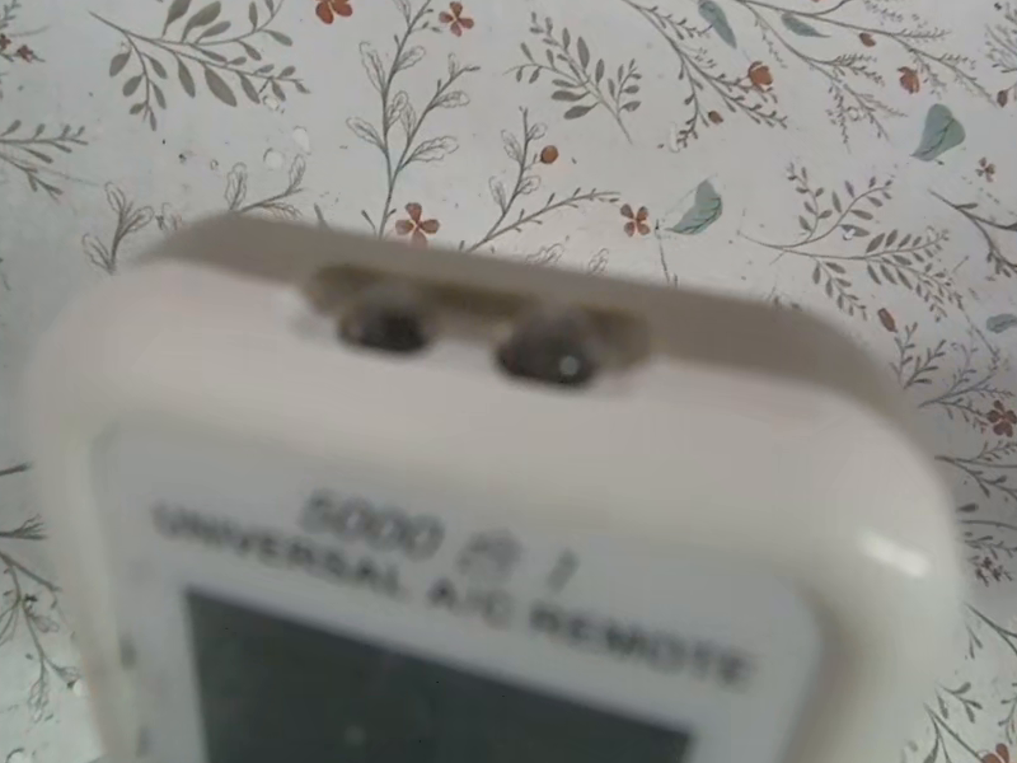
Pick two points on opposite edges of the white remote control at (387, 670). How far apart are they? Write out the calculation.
Real size: about 4.8 cm
Endpoints: (84, 670), (941, 670)
Apparent size = 941 - 84 = 857 px
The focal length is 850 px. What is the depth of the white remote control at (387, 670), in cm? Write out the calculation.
Distance = focal length * real size / apparent size = 850 * 4.8 / 857 = 4.8 cm
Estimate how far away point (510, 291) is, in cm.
4.5
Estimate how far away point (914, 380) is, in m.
0.33
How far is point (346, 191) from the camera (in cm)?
27.8
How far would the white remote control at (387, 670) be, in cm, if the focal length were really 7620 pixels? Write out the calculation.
Distance = focal length * real size / apparent size = 7620 * 4.8 / 857 = 42.7 cm
